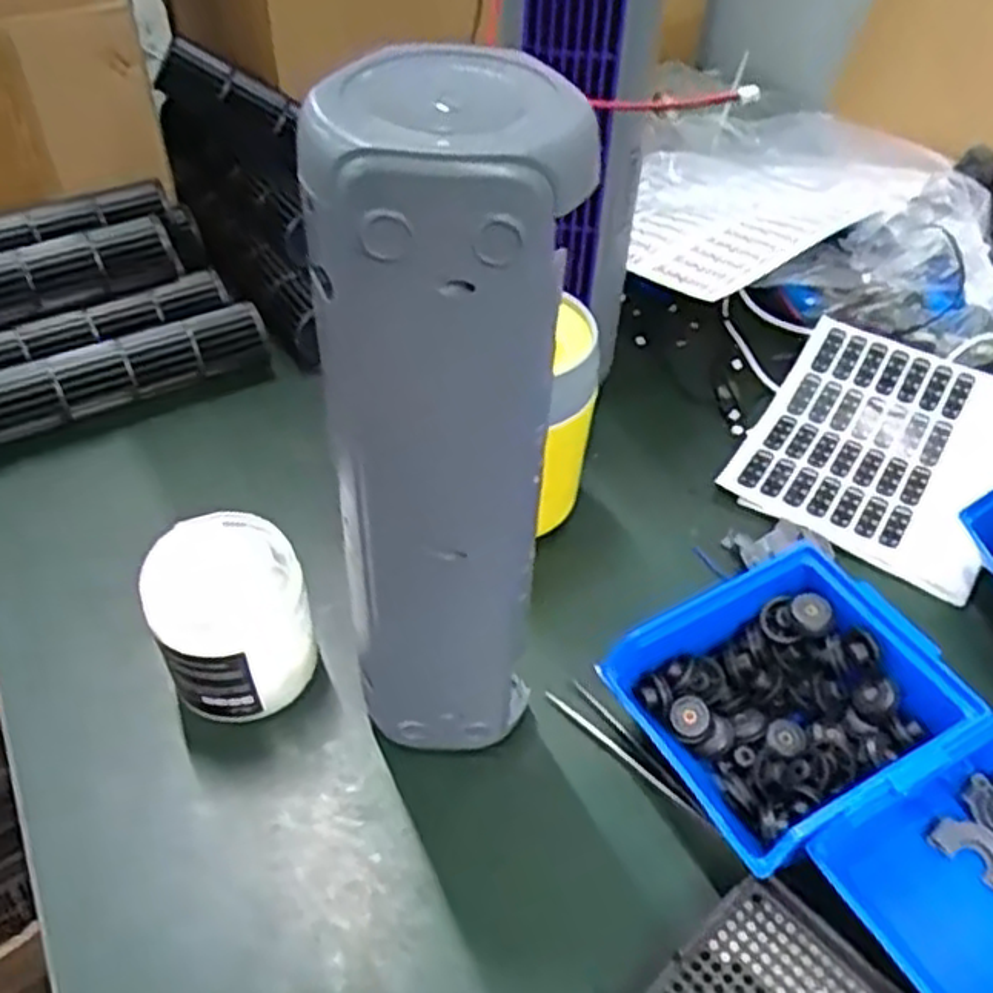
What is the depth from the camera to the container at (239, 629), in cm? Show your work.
Opposite edges: (228, 510), (228, 722)
True size across the view ≈ 10.6 cm
Size in pixels = 722 - 510 = 212 px
Focal length ≈ 930 px
Depth = focal length × true size / size in pixels = 930 × 10.6 / 212 = 46.5 cm
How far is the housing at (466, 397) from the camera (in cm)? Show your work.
Opposite edges: (448, 42), (448, 751)
True size across the view ≈ 28.5 cm
Size in pixels = 751 - 42 = 709 px
Depth = focal length × true size / size in pixels = 930 × 28.5 / 709 = 37.4 cm
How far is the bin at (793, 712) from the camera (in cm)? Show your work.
Opposite edges: (709, 588), (873, 797)
True size across the view ≈ 12.7 cm
Size in pixels = √((873 - 709)² + (797 - 588)²) = 266 px
Depth = focal length × true size / size in pixels = 930 × 12.7 / 266 = 44.4 cm
